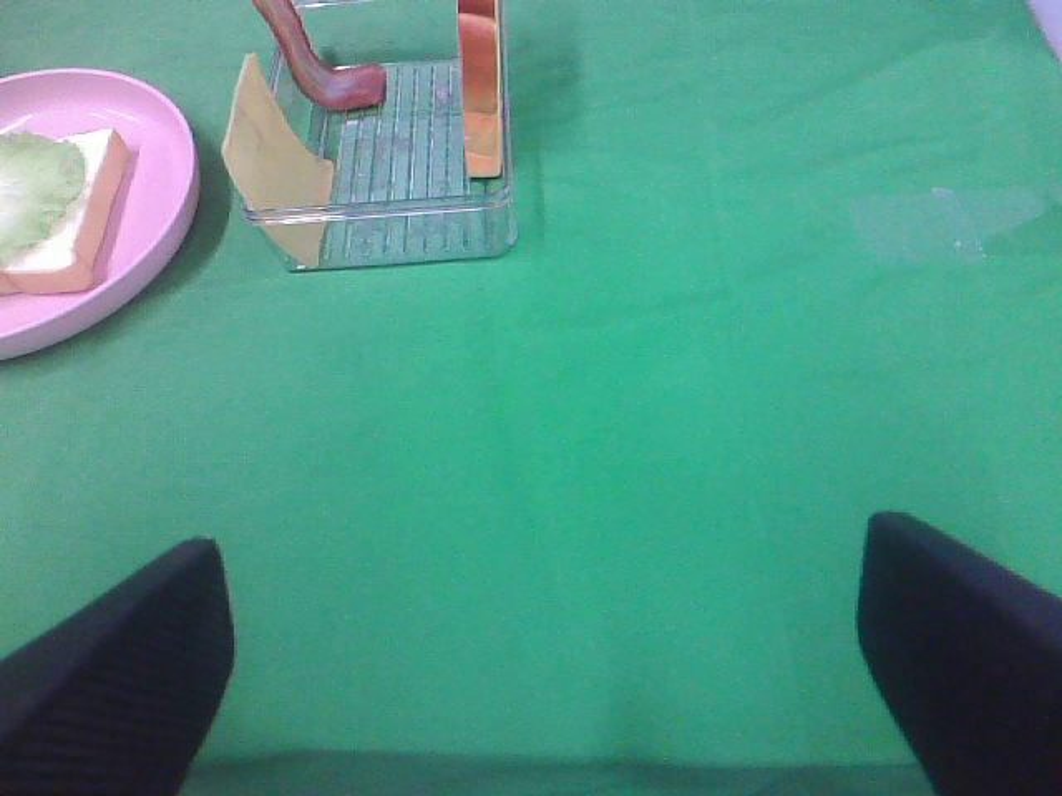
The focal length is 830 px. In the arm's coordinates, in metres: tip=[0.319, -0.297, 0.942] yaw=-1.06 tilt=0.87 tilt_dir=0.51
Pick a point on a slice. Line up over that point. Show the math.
Slice: pixel (60, 264)
Where the gripper would land: (518, 732)
Gap right in the picture ≈ -0.228 m
Gap up in the picture ≈ 0.219 m
Picture right, in the arm's axes = (cos(yaw), sin(yaw)) = (cos(-1.06), sin(-1.06)) = (0.489, -0.872)
Picture up, in the arm's axes = (-sin(yaw), cos(yaw)) = (0.872, 0.489)
Move = gap right × picture right + gap up × picture up = -0.228 × (0.489, -0.872) + 0.219 × (0.872, 0.489) = (0.079, 0.306) m
New position = tip + move = (0.319, -0.297) + (0.079, 0.306) = (0.398, 0.009) m
Length of the move = √(0.079² + 0.306²) = 0.316 m
Lined up to begin with (within 0.02 m)? 0.316 ≥ 0.02, so no
